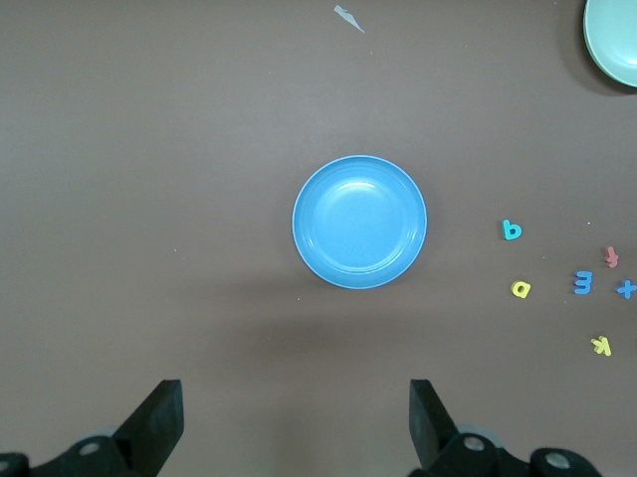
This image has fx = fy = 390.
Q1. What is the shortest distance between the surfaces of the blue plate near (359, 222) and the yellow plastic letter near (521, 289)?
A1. About 16.3 centimeters

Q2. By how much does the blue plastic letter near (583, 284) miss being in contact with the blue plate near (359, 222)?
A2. About 25.2 centimeters

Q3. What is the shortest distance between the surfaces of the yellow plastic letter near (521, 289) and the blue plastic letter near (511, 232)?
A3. About 6.7 centimeters

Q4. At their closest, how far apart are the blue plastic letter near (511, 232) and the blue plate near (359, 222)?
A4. About 12.3 centimeters

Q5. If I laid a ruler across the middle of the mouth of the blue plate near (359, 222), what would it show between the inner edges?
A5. About 18.4 centimeters

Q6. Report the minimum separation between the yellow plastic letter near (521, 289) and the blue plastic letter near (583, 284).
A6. About 6.8 centimeters

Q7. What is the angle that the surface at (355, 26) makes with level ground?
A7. About 0°

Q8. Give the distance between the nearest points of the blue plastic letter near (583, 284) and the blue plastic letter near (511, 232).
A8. About 11.1 centimeters

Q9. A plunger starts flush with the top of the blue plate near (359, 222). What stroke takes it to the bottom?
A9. About 1.7 centimeters

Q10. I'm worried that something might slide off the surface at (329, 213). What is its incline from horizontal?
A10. About 4°

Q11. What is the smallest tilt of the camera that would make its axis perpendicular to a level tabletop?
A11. About 8°

